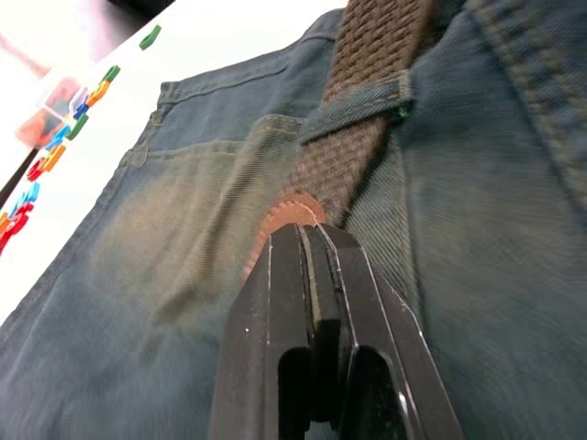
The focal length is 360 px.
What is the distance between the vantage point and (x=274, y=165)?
15.9cm

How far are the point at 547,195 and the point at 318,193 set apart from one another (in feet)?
0.197

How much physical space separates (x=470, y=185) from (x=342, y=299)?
57 mm

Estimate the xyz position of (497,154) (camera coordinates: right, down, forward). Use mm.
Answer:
(55, -17, 96)

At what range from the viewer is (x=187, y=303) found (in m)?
0.146

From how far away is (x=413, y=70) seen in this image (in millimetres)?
116

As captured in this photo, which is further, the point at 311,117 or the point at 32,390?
the point at 32,390

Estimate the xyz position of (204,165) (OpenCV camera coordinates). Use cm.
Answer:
(-5.0, -3.1, 21.2)

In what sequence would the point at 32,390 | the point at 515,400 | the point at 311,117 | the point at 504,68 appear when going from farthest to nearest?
the point at 32,390 > the point at 311,117 > the point at 504,68 > the point at 515,400

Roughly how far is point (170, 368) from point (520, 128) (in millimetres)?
136

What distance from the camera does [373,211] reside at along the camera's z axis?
105 millimetres

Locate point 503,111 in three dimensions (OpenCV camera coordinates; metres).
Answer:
(0.058, -0.029, 0.098)

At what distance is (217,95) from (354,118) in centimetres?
16.8

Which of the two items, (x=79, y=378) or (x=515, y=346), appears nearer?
(x=515, y=346)

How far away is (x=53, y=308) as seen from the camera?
0.763ft

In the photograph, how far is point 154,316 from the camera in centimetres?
15.7

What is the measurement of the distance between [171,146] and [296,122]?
0.458 feet

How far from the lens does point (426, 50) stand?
11.9 centimetres

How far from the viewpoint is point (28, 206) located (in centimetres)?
50.4

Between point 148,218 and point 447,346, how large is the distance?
0.196 m

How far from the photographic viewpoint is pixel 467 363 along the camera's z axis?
7.9 cm

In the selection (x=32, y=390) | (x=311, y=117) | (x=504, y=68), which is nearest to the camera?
(x=504, y=68)
